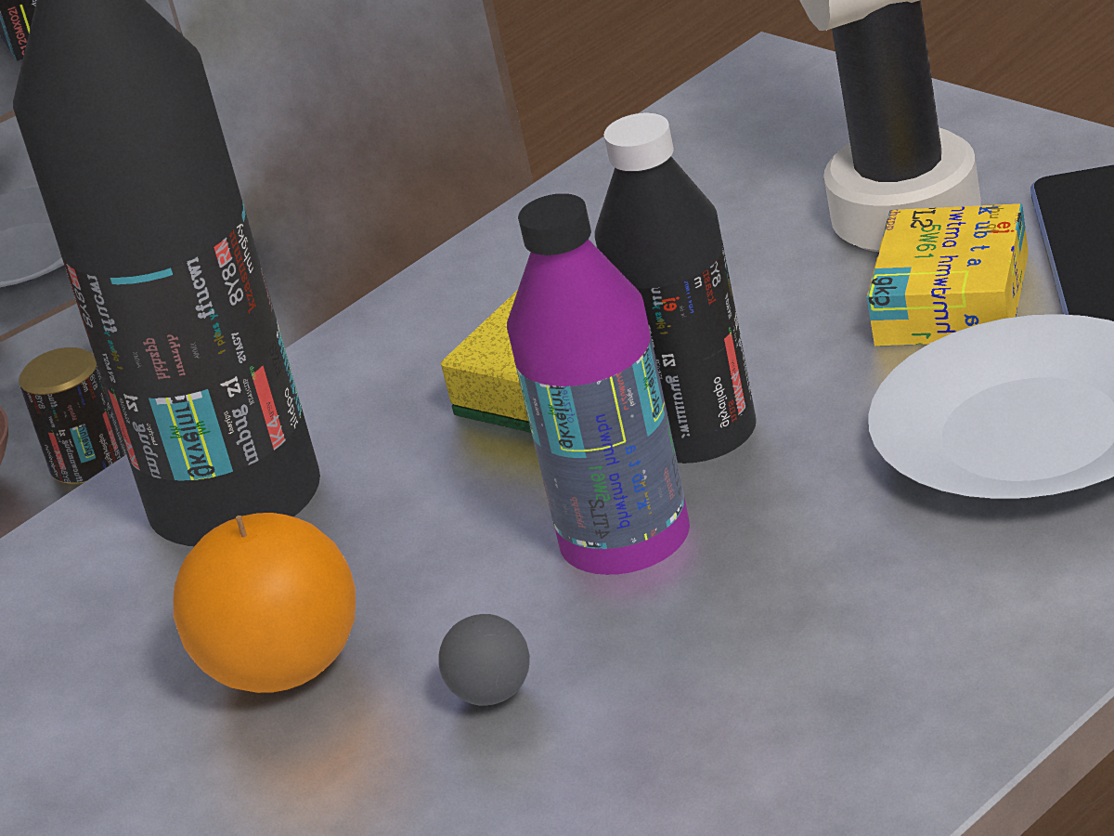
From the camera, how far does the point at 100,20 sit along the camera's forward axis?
4.526 feet

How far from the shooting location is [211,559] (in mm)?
1373

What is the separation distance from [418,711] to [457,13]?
1.318m

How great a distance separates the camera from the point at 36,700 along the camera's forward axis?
56.49 inches

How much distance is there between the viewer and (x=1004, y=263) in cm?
152.6

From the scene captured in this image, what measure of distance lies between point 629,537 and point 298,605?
0.519ft

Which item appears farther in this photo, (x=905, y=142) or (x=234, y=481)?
(x=905, y=142)

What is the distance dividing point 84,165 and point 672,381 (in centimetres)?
29.1

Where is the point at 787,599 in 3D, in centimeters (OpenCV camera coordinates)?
(10.3, 8.1, 138.9)

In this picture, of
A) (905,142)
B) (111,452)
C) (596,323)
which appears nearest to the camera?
(596,323)

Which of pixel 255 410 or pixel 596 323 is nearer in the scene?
pixel 596 323

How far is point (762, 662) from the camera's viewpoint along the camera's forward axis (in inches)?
53.37

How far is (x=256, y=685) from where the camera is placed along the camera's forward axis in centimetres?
137.8

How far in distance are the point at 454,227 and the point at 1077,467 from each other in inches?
54.43

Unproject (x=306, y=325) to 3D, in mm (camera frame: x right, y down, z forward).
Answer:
(-233, -86, 2914)

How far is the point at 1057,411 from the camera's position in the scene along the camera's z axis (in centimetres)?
146.1

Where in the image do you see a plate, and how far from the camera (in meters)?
(1003,408), 1.472 meters

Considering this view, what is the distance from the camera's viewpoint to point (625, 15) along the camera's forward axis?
351.1 centimetres
